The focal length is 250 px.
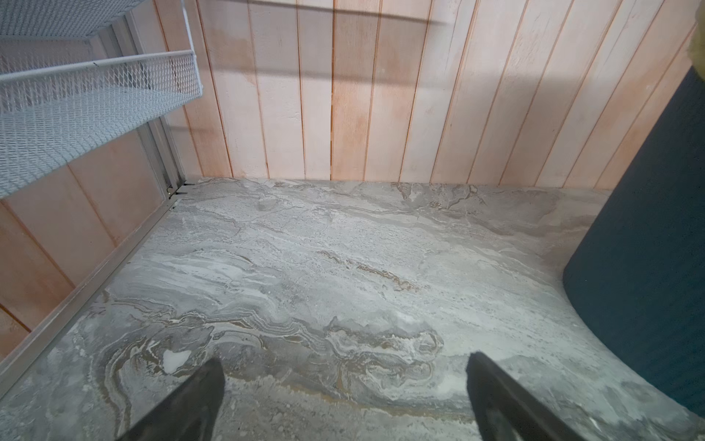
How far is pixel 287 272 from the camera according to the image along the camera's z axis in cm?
27.7

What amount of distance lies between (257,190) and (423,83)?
321 mm

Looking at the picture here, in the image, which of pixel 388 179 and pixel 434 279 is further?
pixel 388 179

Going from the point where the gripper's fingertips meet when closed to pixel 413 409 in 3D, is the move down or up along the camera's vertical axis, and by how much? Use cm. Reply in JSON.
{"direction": "down", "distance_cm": 7.5}

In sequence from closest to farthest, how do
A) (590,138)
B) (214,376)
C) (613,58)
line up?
(214,376) → (613,58) → (590,138)

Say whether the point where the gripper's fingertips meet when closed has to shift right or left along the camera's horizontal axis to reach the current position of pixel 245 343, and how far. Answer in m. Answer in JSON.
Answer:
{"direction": "left", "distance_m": 0.086}

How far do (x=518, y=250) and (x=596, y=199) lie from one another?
0.272 metres

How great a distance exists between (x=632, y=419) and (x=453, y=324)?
0.132 meters

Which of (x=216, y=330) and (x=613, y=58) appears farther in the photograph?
(x=613, y=58)

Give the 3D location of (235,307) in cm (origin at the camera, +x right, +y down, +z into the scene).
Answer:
(-10.6, 7.2, 24.0)

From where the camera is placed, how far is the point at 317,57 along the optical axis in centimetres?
38.0

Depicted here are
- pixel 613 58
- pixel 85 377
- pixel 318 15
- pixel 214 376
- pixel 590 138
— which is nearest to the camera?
pixel 214 376

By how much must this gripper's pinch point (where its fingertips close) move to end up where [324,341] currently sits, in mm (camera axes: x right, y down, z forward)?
(-18, 43, 125)

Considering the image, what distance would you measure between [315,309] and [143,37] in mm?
434

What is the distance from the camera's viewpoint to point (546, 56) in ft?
1.308

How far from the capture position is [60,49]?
257mm

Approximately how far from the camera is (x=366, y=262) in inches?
11.65

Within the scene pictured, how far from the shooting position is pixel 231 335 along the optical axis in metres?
0.218

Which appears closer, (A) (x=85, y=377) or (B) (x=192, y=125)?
(A) (x=85, y=377)

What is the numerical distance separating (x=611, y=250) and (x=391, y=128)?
327 millimetres

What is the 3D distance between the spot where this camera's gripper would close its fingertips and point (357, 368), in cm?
12.3

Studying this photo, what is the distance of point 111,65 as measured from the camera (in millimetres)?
182

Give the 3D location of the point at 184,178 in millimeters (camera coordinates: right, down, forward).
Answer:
(-301, -87, 463)

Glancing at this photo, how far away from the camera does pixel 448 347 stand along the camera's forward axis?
22.0 cm

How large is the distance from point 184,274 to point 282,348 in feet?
0.464

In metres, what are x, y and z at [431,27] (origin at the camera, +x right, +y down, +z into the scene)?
(0.129, -0.280, 0.369)

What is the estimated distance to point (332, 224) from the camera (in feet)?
1.142
